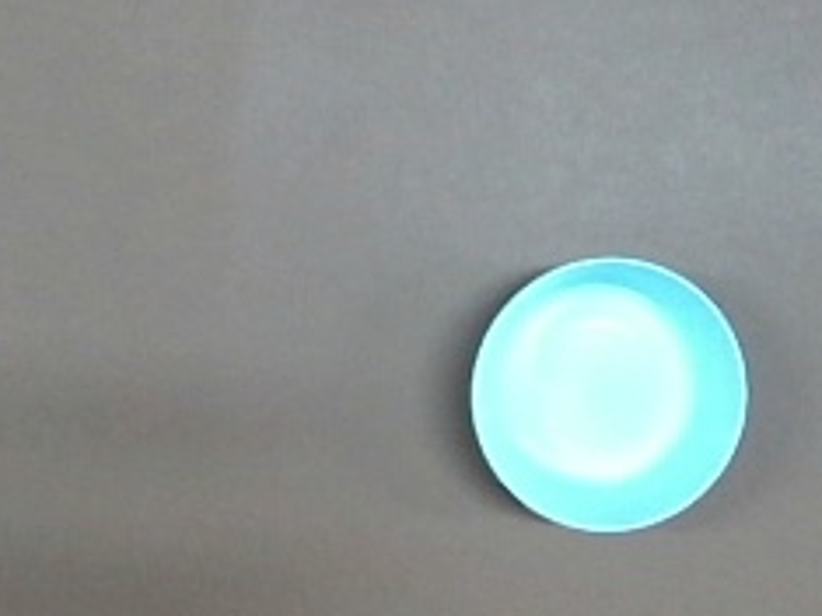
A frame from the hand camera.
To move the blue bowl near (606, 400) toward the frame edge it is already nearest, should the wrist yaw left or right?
Left
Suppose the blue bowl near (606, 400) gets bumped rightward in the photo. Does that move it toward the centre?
No
